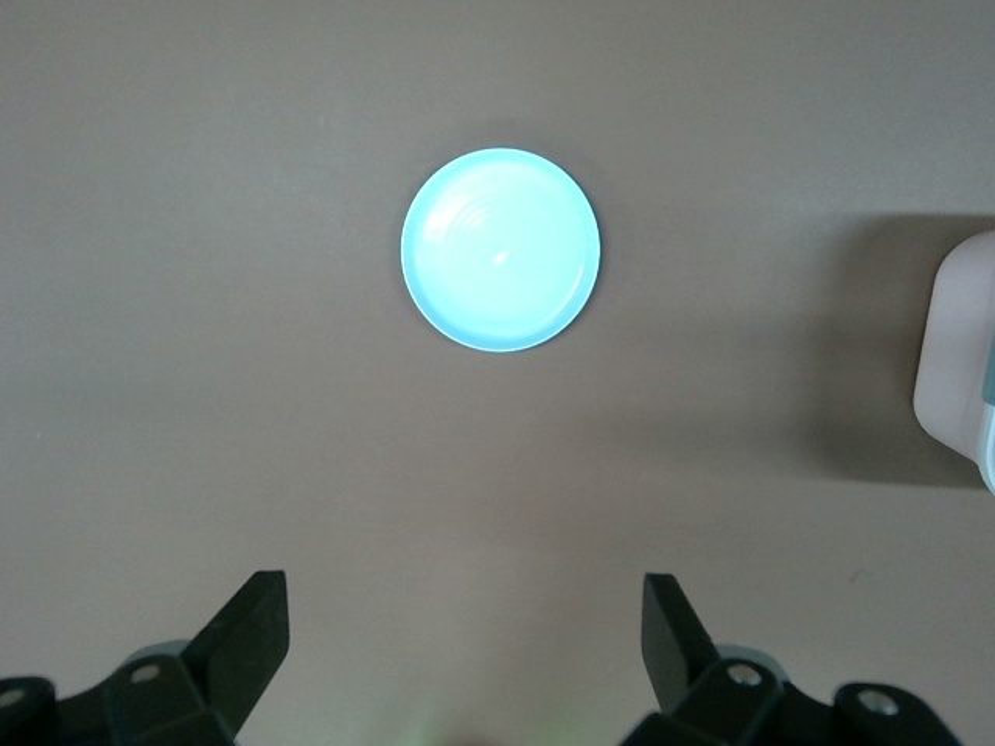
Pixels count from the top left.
left/right + up/down from the gripper axis to the blue plate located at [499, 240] -> Right by 0.7 cm, up by 15.7 cm
How far to go forward till I'm level with the blue plate? -> 41.8 cm
